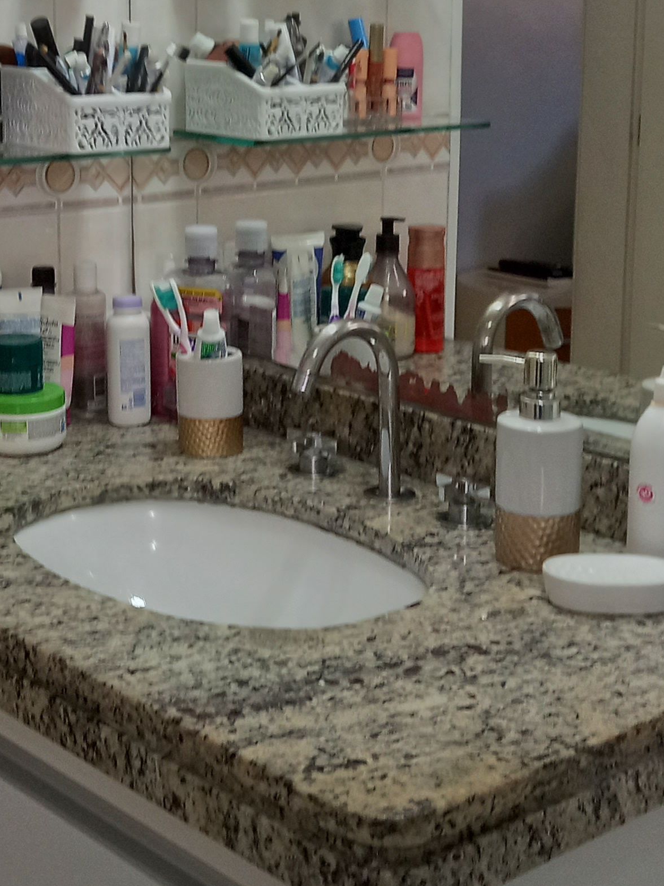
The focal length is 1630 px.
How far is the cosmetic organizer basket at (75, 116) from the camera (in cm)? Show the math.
Opposite edges: (1, 108), (170, 115)
True size ≈ 17.1 cm
Size in pixels = √((170 − 1)² + (115 − 108)²) = 169 px
Depth = focal length × true size ÷ size in pixels = 1630 × 17.1 ÷ 169 = 164.9 cm
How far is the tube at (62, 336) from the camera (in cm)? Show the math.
Opposite edges: (69, 294), (68, 402)
True size ≈ 11.2 cm
Size in pixels = √((69 − 68)² + (402 − 294)²) = 108 px
Depth = focal length × true size ÷ size in pixels = 1630 × 11.2 ÷ 108 = 169.0 cm
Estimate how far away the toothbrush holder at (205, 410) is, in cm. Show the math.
Opposite edges: (206, 358), (209, 458)
True size ≈ 9.9 cm
Size in pixels = √((209 − 206)² + (458 − 358)²) = 100 px
Depth = focal length × true size ÷ size in pixels = 1630 × 9.9 ÷ 100 = 161.4 cm
